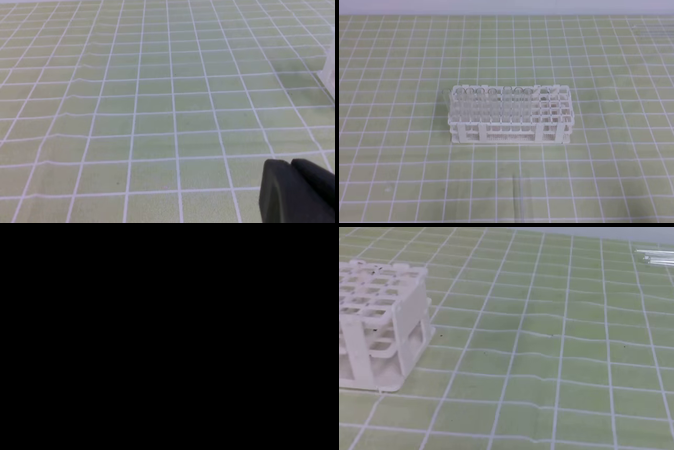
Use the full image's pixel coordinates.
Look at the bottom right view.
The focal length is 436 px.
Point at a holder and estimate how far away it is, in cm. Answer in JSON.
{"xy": [377, 327], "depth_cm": 31.6}
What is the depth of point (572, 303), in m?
0.526
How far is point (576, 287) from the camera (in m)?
0.566
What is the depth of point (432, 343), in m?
0.423
